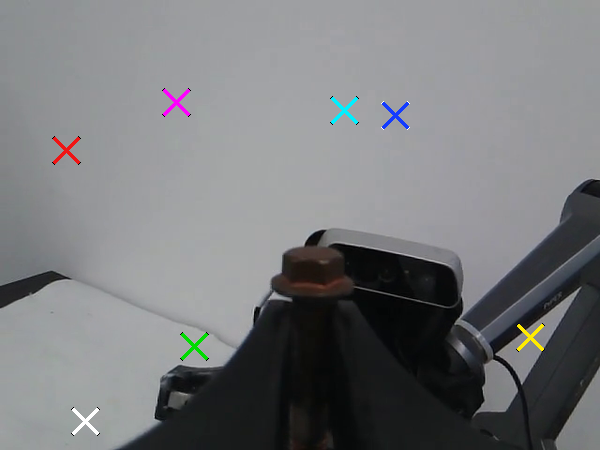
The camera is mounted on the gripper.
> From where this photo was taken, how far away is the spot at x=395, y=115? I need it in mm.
Along the camera's viewing axis, the spot at x=395, y=115 is 596 mm out.
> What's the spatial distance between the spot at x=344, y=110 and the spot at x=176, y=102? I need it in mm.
The 3D distance between the spot at x=344, y=110 and the spot at x=176, y=102 comes to 246 mm.
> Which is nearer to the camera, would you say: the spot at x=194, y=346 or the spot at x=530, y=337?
Comparing how far the spot at x=194, y=346 and the spot at x=530, y=337 are from the camera, the nearer is the spot at x=530, y=337.
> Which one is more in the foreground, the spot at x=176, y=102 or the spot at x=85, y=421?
In this photo, of the spot at x=176, y=102 and the spot at x=85, y=421, the one closer to the camera is the spot at x=85, y=421.
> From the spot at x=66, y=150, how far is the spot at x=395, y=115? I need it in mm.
The estimated distance from the spot at x=395, y=115 to the spot at x=66, y=150 is 515 mm.
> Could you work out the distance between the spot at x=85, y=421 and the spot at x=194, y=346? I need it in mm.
The real-world distance between the spot at x=85, y=421 and the spot at x=194, y=346 is approximately 244 mm.
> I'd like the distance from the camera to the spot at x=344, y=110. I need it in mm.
Seen from the camera, the spot at x=344, y=110 lies at a depth of 611 mm.
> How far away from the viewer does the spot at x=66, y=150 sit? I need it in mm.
The spot at x=66, y=150 appears at a camera distance of 741 mm.
